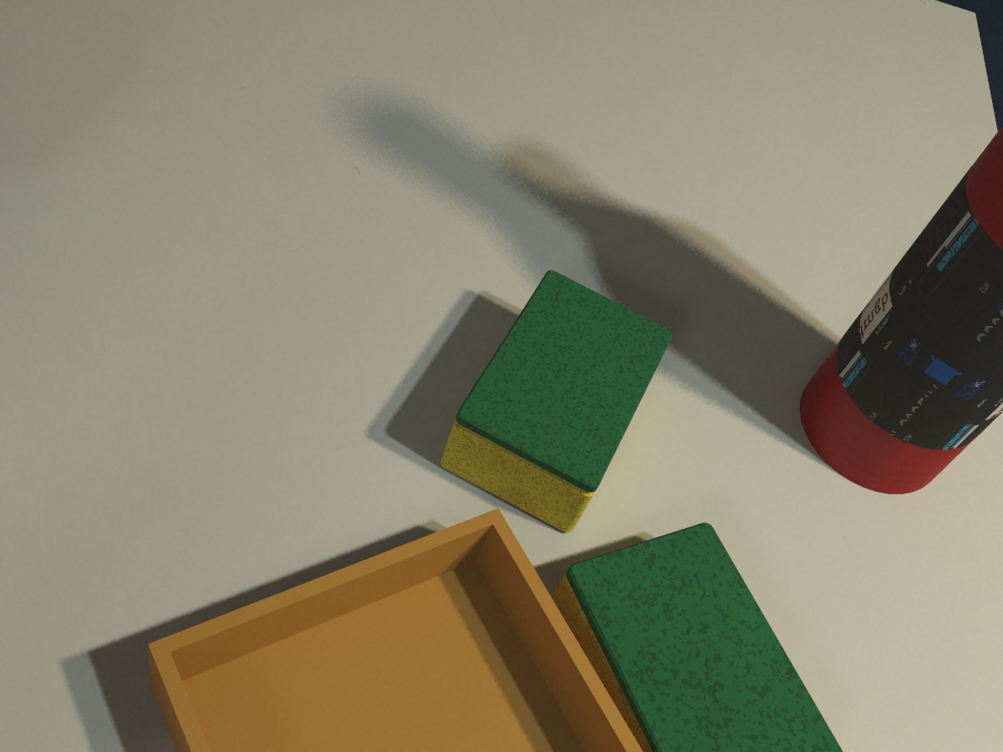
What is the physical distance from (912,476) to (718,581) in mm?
135

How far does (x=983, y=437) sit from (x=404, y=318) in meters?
0.303

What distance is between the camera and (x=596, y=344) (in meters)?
0.493

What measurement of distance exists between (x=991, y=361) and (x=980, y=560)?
0.389 feet

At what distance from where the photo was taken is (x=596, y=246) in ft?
1.933

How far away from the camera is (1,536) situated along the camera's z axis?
1.378ft

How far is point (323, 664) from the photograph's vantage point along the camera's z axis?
41.6 centimetres

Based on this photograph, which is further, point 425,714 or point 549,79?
point 549,79

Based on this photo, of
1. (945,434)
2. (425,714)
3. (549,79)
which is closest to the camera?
(425,714)

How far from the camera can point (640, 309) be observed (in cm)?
56.9

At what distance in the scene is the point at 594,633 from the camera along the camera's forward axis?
425 mm

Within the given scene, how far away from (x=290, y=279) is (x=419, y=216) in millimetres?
81

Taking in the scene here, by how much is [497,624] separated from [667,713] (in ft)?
0.249

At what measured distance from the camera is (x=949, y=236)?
44.4 centimetres

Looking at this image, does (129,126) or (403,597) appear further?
(129,126)

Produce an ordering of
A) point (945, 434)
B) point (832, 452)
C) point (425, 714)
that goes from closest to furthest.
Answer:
point (425, 714) → point (945, 434) → point (832, 452)

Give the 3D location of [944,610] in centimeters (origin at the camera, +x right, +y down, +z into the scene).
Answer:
(19.9, 10.6, 50.1)

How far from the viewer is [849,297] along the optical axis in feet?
2.007

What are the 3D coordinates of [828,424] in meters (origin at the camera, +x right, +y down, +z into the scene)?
(0.155, 0.023, 0.527)

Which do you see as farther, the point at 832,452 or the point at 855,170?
the point at 855,170

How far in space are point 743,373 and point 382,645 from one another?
0.780 feet

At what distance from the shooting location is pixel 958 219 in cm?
43.9

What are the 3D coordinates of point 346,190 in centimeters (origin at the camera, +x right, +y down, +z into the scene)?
(-8.0, -9.6, 57.2)
